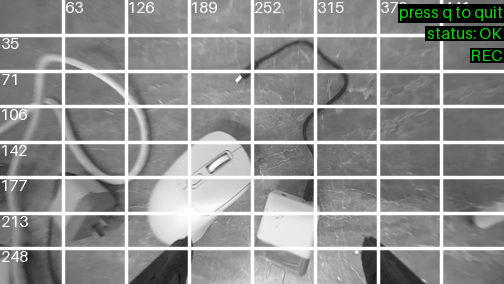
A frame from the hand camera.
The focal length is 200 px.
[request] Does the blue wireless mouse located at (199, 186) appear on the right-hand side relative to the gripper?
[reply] No
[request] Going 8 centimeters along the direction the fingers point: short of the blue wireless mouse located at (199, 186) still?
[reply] No
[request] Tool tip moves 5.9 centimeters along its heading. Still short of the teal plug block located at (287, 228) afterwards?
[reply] No
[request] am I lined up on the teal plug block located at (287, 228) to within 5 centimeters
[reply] Yes
